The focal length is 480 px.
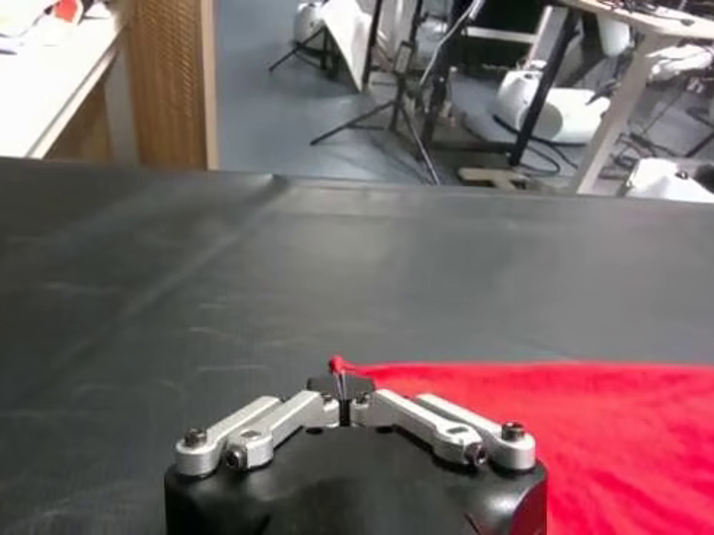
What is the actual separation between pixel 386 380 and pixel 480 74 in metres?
3.698

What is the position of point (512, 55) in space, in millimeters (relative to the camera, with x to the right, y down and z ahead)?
(1142, -1561, 3613)

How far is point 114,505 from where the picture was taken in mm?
163

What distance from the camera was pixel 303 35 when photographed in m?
3.314

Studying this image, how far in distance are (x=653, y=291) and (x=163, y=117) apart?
2.562ft

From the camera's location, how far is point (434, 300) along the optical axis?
11.11 inches

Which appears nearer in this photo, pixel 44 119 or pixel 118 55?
pixel 44 119

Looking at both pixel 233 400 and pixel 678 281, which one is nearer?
pixel 233 400

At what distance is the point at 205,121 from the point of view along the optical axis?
745 millimetres

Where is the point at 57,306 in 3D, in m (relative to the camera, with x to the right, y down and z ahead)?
(-0.149, 0.019, 0.226)

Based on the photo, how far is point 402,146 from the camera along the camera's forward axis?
2.351 m

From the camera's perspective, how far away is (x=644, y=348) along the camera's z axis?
11.19 inches

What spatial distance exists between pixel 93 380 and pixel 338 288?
0.437ft

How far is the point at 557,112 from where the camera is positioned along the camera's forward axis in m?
2.502

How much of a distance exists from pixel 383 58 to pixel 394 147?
39.78 inches

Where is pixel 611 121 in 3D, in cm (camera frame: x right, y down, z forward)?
(79.8, -46.0, 156.2)

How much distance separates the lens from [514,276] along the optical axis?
0.314m

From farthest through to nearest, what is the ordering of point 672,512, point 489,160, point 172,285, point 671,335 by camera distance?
point 489,160, point 671,335, point 172,285, point 672,512

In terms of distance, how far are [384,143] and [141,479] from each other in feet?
7.478

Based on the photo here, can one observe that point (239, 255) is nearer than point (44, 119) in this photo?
Yes

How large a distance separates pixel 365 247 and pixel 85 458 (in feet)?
0.634

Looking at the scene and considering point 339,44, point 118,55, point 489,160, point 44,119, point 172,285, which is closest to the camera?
point 172,285

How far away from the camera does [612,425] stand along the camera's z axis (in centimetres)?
23.3
